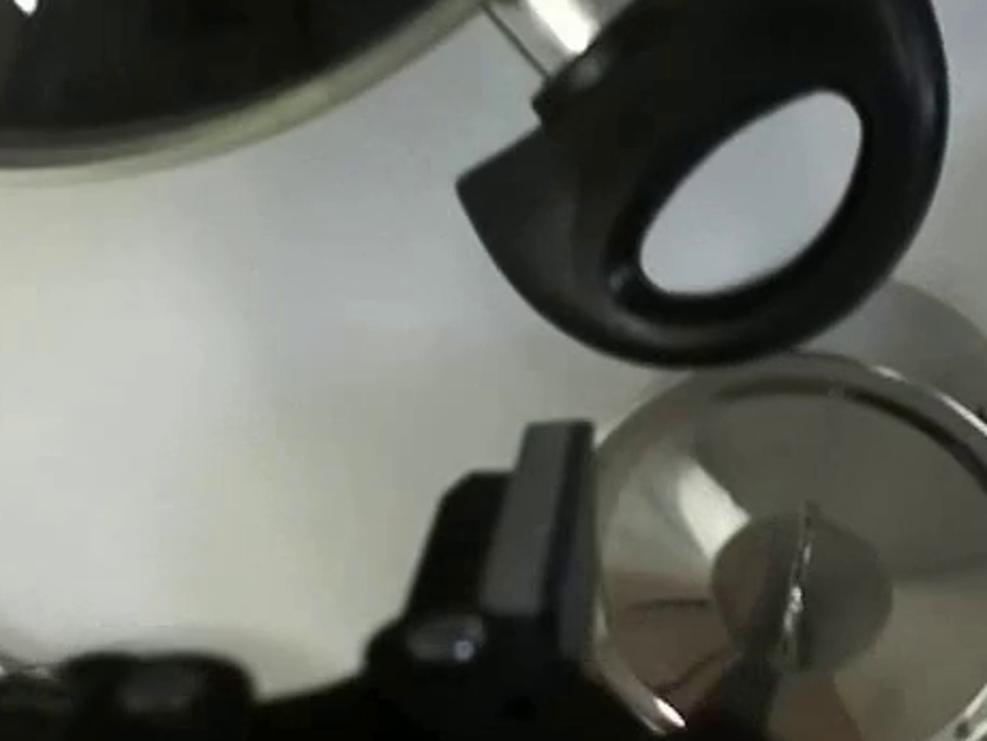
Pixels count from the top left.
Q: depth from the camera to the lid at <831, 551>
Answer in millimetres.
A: I'd estimate 294 millimetres.
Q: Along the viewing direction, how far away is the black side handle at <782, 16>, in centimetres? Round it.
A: 23 centimetres, roughly.
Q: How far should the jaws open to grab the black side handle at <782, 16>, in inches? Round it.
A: Maybe 3 inches.
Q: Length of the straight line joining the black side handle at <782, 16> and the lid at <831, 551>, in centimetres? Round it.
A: Close to 11 centimetres.
